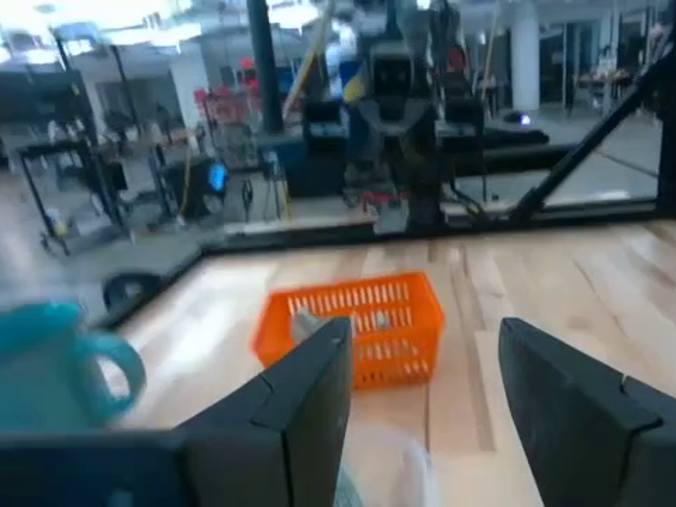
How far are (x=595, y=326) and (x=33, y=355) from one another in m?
0.45

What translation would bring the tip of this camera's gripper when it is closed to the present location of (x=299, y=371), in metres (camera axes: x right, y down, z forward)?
(-0.028, -0.001, -0.031)

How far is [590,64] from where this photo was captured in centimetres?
271.5

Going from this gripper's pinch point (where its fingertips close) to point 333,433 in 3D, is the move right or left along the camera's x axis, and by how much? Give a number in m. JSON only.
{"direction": "left", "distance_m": 0.022}

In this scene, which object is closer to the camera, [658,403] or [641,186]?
[658,403]

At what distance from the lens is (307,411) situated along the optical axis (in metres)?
0.07

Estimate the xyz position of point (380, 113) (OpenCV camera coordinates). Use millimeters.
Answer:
(44, -141, 458)

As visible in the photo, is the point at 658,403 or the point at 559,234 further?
the point at 559,234

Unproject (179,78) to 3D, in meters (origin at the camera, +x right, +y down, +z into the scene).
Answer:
(-1.016, -1.136, 3.073)

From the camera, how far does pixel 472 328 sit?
43.0 cm

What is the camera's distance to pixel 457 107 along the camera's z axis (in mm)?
464

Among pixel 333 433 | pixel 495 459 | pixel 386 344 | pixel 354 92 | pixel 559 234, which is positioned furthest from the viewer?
pixel 559 234

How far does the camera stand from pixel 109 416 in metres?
0.37

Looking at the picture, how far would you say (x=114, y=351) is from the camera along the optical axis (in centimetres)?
35.3

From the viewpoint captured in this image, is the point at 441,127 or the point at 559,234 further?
the point at 559,234

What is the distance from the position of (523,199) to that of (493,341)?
33.6 centimetres

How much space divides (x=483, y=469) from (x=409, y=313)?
0.624 ft

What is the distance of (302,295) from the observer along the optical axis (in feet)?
1.47

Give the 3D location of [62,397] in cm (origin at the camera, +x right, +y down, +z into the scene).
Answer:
(-19.4, 10.3, 34.3)

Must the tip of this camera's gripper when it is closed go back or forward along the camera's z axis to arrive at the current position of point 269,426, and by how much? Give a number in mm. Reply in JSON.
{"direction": "back", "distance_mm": 47}

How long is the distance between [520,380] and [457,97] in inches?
17.25

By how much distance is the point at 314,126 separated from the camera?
0.48 m

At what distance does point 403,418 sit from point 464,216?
438 millimetres

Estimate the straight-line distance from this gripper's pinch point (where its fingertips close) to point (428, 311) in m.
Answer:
0.29

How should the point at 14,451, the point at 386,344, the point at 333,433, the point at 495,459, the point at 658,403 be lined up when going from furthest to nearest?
1. the point at 386,344
2. the point at 495,459
3. the point at 333,433
4. the point at 658,403
5. the point at 14,451

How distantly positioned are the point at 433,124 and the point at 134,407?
38.0 cm

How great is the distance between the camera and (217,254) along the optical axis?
76.6 centimetres
